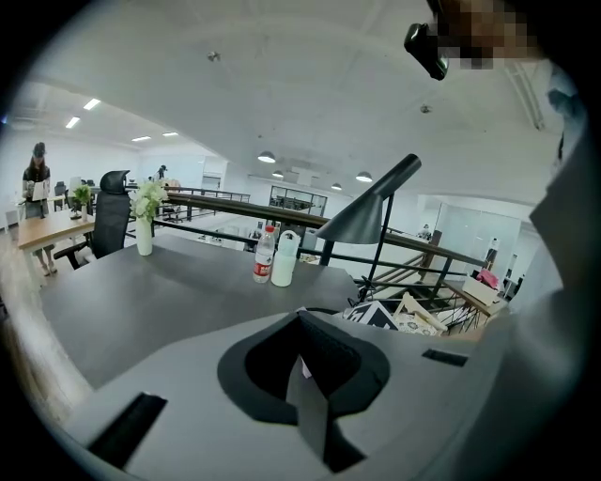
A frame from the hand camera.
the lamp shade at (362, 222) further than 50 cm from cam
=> no
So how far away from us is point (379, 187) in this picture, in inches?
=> Around 11.0 in.
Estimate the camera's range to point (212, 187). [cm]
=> Maybe 452.3 cm.
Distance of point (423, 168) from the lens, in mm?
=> Depth: 2517 mm.
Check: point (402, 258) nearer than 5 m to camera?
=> yes
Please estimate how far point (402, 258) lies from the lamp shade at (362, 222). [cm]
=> Straight line: 304.8 cm.
